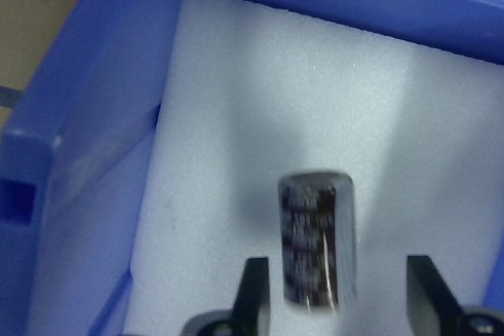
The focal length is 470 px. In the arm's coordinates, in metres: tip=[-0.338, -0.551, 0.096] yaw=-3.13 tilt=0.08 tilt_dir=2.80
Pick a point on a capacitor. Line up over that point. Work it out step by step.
Capacitor: at (316, 200)
Spot straight below the gripper: (328, 252)
Gap right in the image ≈ -0.004 m
Gap up in the image ≈ 0.020 m
Image right, in the arm's axes = (cos(yaw), sin(yaw)) = (cos(-3.13), sin(-3.13)) = (-1.000, -0.012)
Image up, in the arm's axes = (-sin(yaw), cos(yaw)) = (0.012, -1.000)
Move = gap right × image right + gap up × image up = -0.004 × (-1.000, -0.012) + 0.020 × (0.012, -1.000) = (0.004, -0.020) m
New position = tip + move = (-0.338, -0.551) + (0.004, -0.020) = (-0.334, -0.571) m
Distance to move = √(0.004² + (-0.020)²) = 0.02040 m
Lined up before the move (within 0.02 m)? 0.02040 ≥ 0.02, so no
